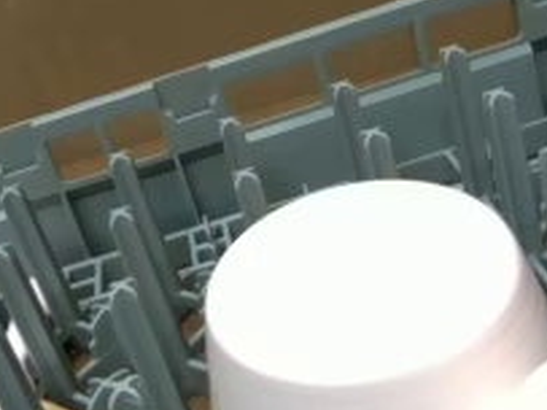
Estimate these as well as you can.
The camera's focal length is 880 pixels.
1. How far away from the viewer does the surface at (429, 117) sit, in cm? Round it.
Approximately 45 centimeters.
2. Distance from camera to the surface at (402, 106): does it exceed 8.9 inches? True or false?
True.
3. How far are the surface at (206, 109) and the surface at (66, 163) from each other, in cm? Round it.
Approximately 8 centimeters.
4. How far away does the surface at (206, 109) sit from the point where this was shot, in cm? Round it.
Approximately 44 centimeters.
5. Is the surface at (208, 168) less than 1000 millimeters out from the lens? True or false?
True.
